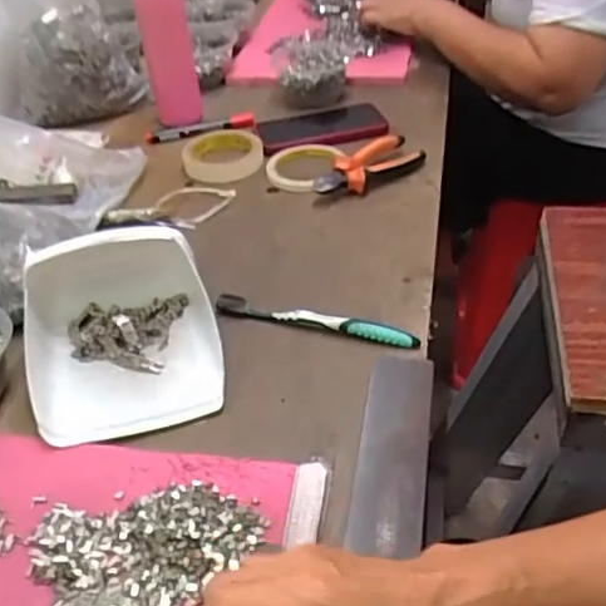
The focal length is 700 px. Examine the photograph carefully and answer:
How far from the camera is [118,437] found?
0.528 metres

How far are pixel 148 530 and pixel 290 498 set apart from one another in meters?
0.096

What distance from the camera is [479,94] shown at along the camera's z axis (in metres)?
1.086

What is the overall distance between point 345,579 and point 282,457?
0.186m

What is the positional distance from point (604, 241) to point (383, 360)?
32.9 cm

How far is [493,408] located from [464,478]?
208 millimetres

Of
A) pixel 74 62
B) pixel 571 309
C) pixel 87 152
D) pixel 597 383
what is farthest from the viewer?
pixel 74 62

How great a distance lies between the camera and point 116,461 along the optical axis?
0.505m

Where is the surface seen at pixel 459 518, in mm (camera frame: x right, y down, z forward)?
(281, 387, 1254)

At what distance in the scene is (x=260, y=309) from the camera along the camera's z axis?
63.2cm

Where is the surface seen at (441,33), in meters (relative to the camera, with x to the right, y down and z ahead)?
(0.201, -0.393, 1.037)

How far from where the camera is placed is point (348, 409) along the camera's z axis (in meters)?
0.544

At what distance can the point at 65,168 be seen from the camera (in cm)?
82.1

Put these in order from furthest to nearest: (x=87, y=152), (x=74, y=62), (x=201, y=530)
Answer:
(x=74, y=62) > (x=87, y=152) > (x=201, y=530)

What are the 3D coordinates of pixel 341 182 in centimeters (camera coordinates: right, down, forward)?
(4.3, -13.2, 77.6)

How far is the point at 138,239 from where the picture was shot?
58.9cm

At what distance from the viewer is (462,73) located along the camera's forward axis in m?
1.069

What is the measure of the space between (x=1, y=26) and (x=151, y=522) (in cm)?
80.0

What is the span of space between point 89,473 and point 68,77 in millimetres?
616

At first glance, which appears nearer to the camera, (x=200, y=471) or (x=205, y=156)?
(x=200, y=471)

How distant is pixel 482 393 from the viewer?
959 mm

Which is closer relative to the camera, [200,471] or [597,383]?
[200,471]
